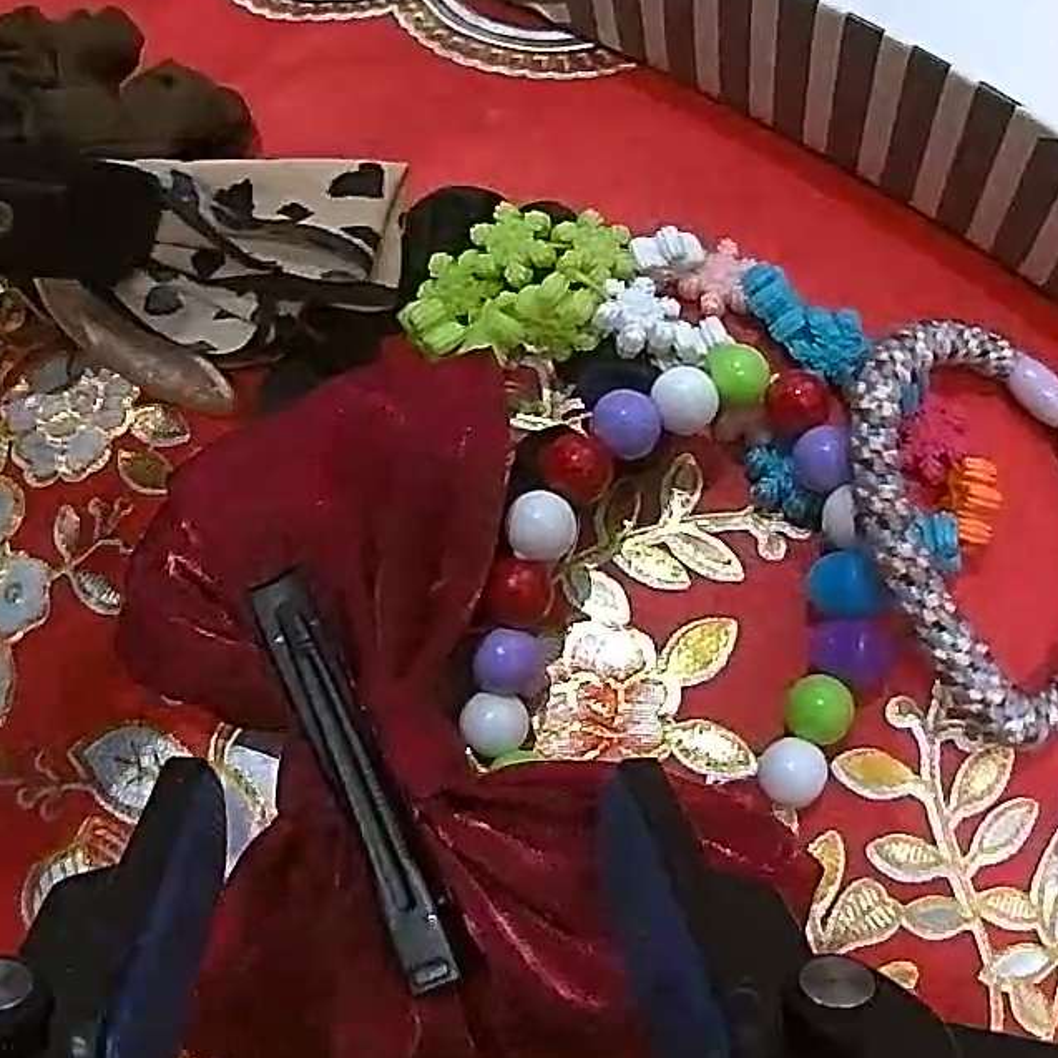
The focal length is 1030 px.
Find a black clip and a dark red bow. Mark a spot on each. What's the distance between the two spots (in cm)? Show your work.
Black clip: pixel (354, 776), depth ≈ 12.0 cm
Dark red bow: pixel (367, 547), depth ≈ 13.0 cm
Difference in the image plane ≈ 2.7 cm
Depth difference = 13.0 − 12.0 = 1.0 cm
Distance = √(difference in the image plane² + depth difference²) = √(2.7² + 1.0²) = 2.9 cm
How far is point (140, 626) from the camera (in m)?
0.145
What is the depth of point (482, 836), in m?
0.119
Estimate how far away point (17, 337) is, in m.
0.187
